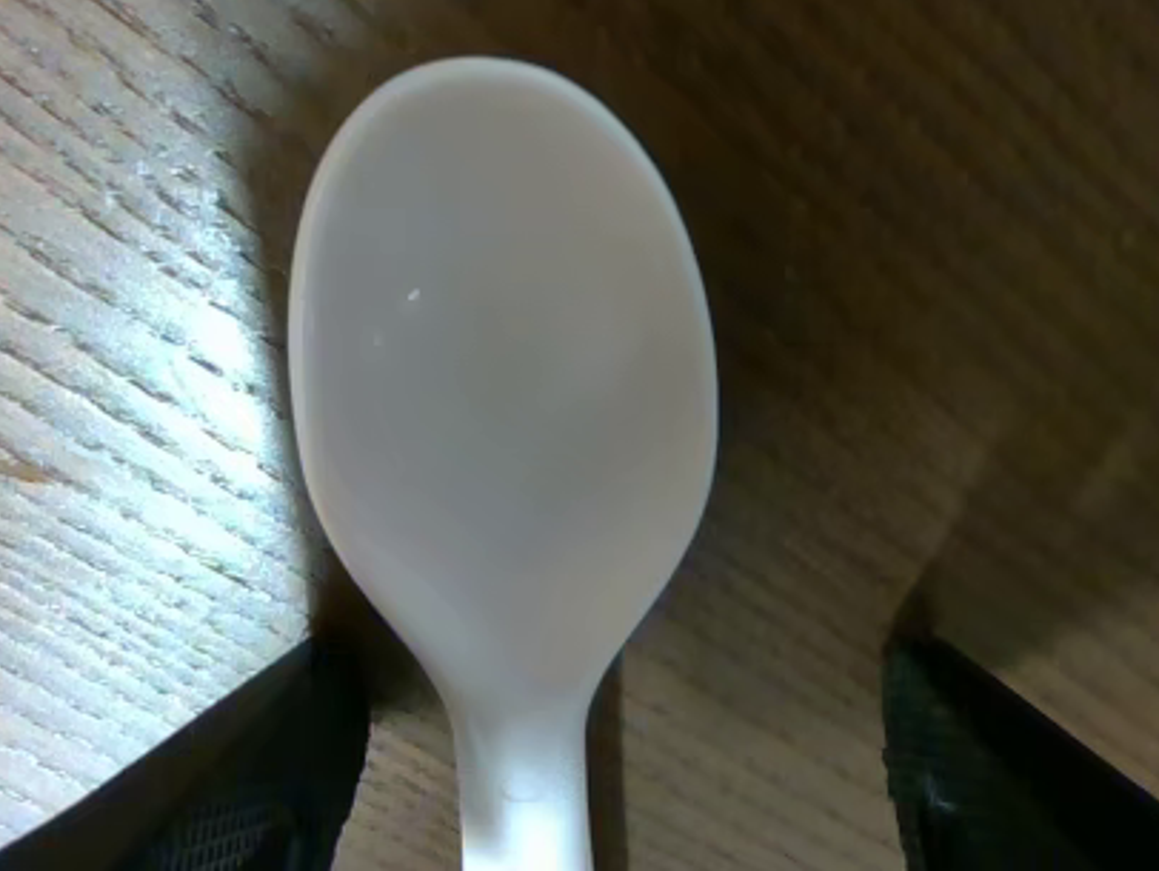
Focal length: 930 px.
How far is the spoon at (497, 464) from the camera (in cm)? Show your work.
Physical size ≈ 3.3 cm
Opposite edges: (304, 464), (712, 464)
Size in the image = 712 − 304 = 408 px
Distance = focal length × physical size / size in the image = 930 × 3.3 / 408 = 7.5 cm
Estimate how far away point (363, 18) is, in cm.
6.7
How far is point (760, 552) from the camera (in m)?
0.09
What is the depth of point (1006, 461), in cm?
8.5
